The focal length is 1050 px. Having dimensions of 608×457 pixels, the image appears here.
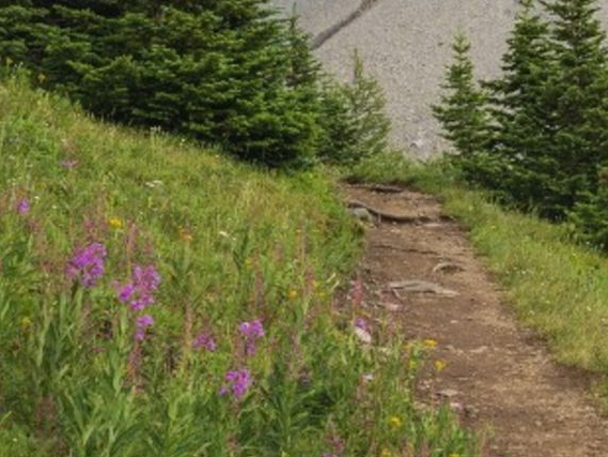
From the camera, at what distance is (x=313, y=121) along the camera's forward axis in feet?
66.1

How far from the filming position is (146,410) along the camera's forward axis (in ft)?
15.2

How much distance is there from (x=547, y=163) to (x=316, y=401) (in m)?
26.0

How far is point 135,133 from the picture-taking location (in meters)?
17.2

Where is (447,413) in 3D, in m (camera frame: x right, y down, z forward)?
(0.91, 1.18, 6.62)

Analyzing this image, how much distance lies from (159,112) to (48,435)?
14.7 metres

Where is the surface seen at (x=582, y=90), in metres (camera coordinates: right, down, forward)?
(8.30, -4.15, 30.85)

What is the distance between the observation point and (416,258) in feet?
58.6

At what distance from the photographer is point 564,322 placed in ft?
39.7

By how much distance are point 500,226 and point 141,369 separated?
57.4 feet

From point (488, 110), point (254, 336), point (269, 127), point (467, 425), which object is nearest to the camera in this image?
point (254, 336)

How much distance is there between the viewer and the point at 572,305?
44.1 feet

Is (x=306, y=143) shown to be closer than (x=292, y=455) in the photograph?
No

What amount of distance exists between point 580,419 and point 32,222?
4746mm

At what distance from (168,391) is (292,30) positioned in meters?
36.6

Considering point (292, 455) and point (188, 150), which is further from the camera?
point (188, 150)

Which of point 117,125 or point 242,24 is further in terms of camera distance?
point 242,24

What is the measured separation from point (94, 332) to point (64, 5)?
66.4 ft

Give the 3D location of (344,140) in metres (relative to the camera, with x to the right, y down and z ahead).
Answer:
(1.95, -4.02, 49.32)

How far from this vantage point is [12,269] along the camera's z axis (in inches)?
237

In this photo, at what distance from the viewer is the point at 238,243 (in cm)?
979

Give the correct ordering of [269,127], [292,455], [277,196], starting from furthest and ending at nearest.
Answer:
1. [269,127]
2. [277,196]
3. [292,455]

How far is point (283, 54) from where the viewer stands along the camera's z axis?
21.4m
